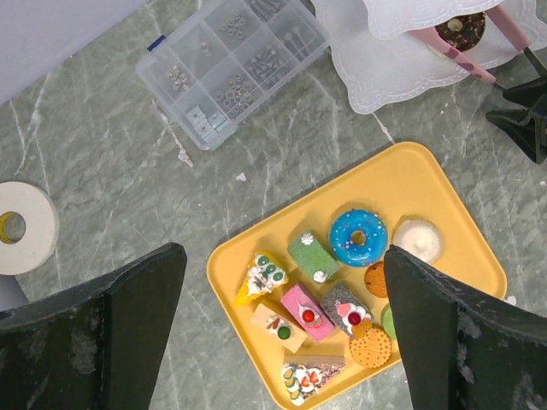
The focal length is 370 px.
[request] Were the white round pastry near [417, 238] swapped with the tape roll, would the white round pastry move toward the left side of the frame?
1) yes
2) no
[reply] 1
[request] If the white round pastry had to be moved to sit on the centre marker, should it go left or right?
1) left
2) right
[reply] 1
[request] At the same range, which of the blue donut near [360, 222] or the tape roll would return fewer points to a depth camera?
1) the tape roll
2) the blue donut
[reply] 2
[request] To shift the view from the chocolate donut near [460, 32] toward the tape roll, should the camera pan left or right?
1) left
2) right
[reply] 1
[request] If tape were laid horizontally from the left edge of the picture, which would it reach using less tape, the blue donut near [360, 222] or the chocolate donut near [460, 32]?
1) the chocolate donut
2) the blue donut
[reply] 2
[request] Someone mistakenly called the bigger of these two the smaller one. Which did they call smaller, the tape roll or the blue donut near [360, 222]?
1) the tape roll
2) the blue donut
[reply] 1
